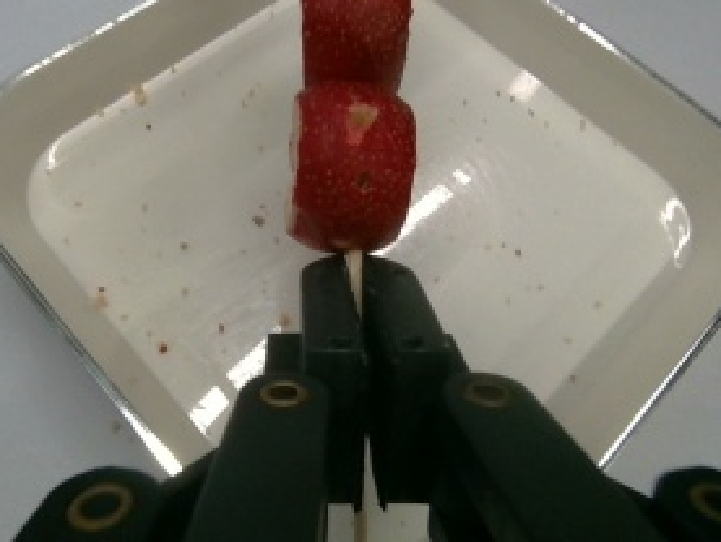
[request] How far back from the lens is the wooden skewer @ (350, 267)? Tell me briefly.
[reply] 93 mm from the camera.
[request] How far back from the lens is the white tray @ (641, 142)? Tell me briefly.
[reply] 162 mm from the camera.
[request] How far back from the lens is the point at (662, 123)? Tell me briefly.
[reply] 157 mm from the camera.
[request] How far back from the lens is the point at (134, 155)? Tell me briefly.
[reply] 140 mm from the camera.
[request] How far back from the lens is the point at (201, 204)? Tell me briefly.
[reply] 137 mm from the camera.
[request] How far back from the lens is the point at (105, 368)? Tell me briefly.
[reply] 104 mm from the camera.
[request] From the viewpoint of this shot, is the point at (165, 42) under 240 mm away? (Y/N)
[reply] Y
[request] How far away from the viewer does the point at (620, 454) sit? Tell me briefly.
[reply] I'd say 132 mm.
